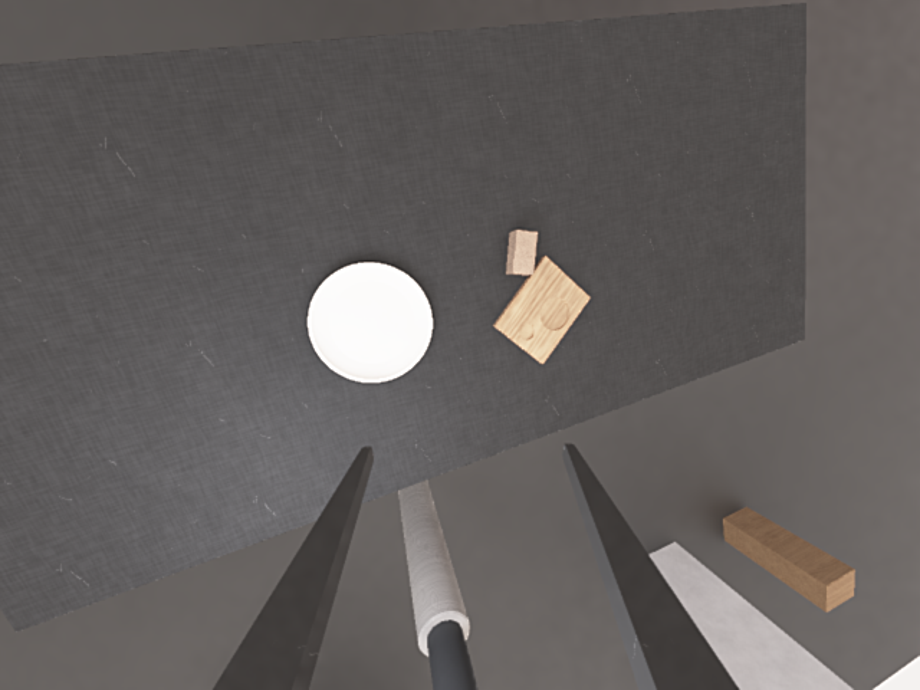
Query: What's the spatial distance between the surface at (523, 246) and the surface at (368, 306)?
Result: 23.8 cm
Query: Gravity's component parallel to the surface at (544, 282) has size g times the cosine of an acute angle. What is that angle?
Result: 90°
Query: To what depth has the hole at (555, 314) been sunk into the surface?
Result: 0.7 cm
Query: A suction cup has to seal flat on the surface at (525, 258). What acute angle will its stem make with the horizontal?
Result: 90°
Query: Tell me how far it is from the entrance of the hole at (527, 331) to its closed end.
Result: 0.5 cm
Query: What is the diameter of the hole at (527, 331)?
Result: 2.7 cm
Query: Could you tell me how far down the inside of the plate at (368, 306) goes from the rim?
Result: 1.3 cm
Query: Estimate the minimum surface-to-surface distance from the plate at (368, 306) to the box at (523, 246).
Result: 13.1 cm
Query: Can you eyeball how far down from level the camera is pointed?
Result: 72°
